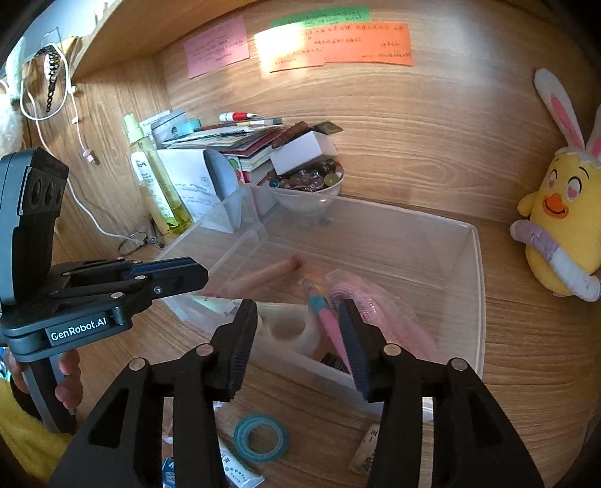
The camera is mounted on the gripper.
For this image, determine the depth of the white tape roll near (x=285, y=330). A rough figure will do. About 7 inches
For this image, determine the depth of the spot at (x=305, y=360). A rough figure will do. About 4 inches
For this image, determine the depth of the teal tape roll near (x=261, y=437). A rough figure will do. About 5 inches
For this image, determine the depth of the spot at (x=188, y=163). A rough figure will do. About 10 inches
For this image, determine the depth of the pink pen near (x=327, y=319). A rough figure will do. About 6 inches
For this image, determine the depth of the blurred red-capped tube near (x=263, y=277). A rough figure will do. About 9 inches
